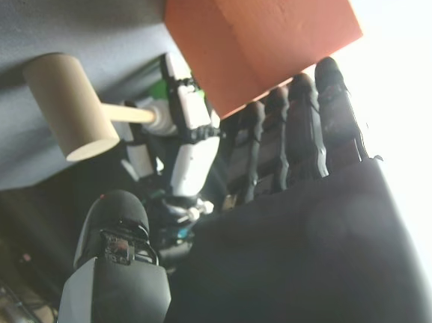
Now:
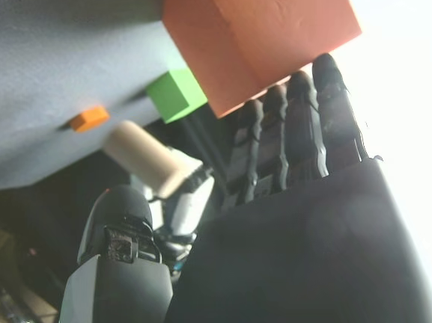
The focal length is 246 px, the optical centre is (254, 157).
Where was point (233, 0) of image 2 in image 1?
[236, 3]
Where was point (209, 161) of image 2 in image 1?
hidden
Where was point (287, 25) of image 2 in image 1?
[289, 27]
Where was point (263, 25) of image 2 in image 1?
[265, 28]
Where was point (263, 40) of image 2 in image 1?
[266, 43]
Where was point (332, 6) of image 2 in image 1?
[333, 9]
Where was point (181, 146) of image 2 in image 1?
hidden
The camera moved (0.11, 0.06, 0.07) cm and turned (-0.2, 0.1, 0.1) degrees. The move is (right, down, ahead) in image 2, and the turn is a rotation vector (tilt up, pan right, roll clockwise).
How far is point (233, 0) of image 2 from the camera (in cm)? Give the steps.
In image 1: (236, 3)
Lens distortion: small
Without the rotation = (236, 3) rotated by (0.2, -0.1, -0.1) degrees = (235, 2)
Parallax in x = 235 - 233 = 2 px, too small to triangulate
Estimated depth ≈ 15.0 cm
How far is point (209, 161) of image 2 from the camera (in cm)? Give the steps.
In image 1: hidden, so can't triangulate
Estimated depth ≈ 93.3 cm
